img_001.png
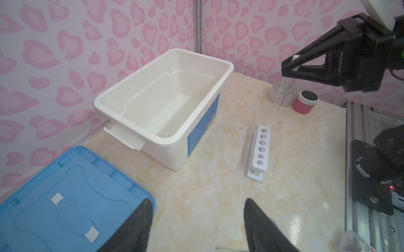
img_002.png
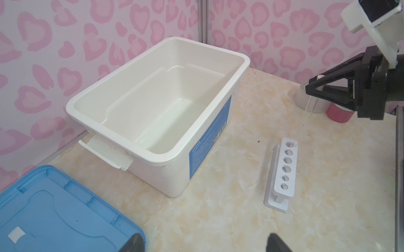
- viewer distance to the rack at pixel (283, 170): 0.39 meters
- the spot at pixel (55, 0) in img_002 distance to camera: 0.40 meters
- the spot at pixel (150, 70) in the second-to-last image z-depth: 0.43 meters
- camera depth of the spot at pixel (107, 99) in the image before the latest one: 0.35 meters
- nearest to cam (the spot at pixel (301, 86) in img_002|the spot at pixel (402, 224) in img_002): the spot at pixel (402, 224) in img_002
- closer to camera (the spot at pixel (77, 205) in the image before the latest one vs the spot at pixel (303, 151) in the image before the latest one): the spot at pixel (77, 205) in the image before the latest one
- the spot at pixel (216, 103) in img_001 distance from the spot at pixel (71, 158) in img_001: 0.47 meters
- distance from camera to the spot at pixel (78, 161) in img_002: 0.46 meters
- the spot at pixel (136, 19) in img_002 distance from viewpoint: 0.57 meters
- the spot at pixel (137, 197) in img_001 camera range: 0.35 meters
